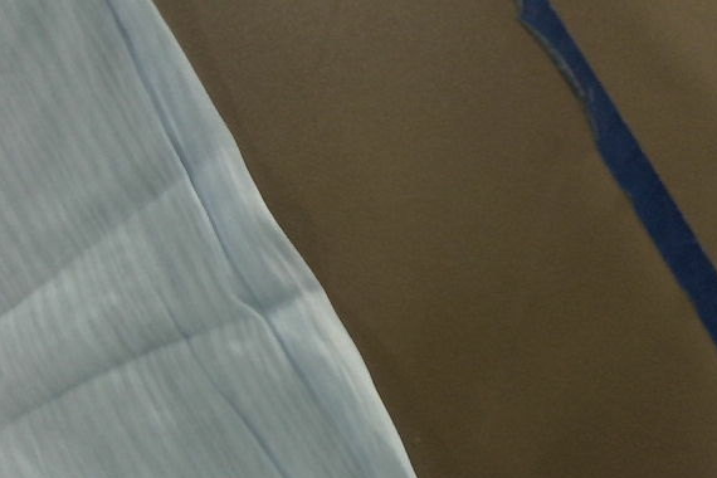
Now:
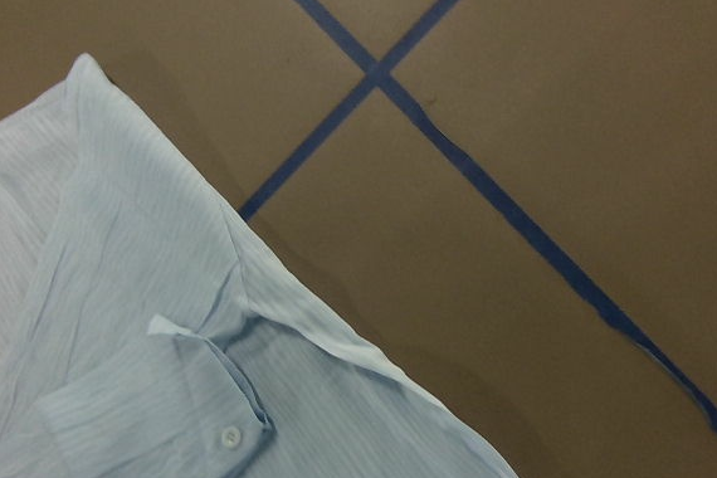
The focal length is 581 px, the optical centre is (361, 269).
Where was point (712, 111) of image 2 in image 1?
out of view
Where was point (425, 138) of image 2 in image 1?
out of view
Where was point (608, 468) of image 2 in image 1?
[346, 76]
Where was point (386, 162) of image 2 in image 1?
out of view
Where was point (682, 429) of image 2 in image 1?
[477, 21]
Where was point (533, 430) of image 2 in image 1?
[241, 3]
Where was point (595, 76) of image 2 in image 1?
out of view
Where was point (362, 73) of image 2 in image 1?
out of view
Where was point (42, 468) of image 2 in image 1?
out of view
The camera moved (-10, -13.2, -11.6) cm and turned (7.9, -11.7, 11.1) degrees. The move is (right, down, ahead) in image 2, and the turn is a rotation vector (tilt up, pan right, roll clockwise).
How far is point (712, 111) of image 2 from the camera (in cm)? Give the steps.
Match in image 1: out of view, so can't triangulate
Estimated depth ≈ 28.8 cm
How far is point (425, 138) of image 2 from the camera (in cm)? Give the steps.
Match in image 1: out of view, so can't triangulate
Estimated depth ≈ 33.5 cm
